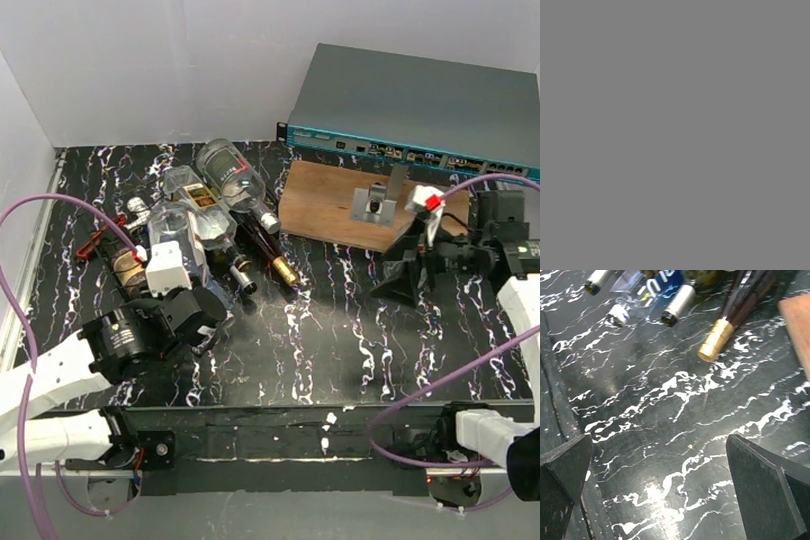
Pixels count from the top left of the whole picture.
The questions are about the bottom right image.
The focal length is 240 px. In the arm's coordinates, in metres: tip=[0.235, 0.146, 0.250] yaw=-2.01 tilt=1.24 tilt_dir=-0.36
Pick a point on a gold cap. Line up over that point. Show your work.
Gold cap: pixel (716, 340)
Going straight down, the gripper lands at: (691, 473)
Gap right in the picture ≈ 0.052 m
Gap up in the picture ≈ 0.191 m
Picture right, in the arm's axes = (cos(yaw), sin(yaw)) = (cos(-2.01), sin(-2.01)) = (-0.425, -0.905)
Picture up, in the arm's axes = (-sin(yaw), cos(yaw)) = (0.905, -0.425)
Move = gap right × picture right + gap up × picture up = 0.052 × (-0.425, -0.905) + 0.191 × (0.905, -0.425) = (0.151, -0.128) m
New position = tip + move = (0.235, 0.146) + (0.151, -0.128) = (0.386, 0.018) m
Distance to move = √(0.151² + (-0.128)²) = 0.198 m
Lined up before the move (within 0.02 m)? 0.198 ≥ 0.02, so no
